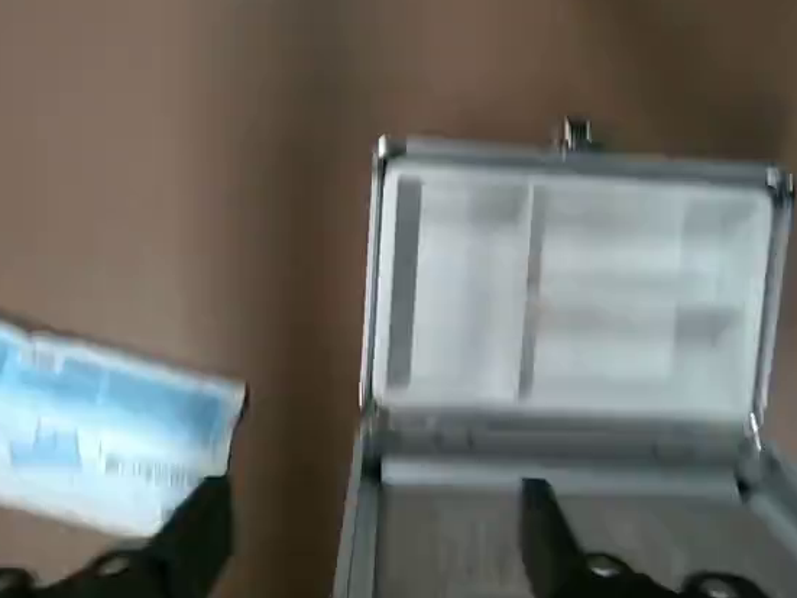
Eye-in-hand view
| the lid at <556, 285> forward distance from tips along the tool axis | 0.204 m |
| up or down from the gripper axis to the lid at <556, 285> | up |
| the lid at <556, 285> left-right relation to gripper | right |
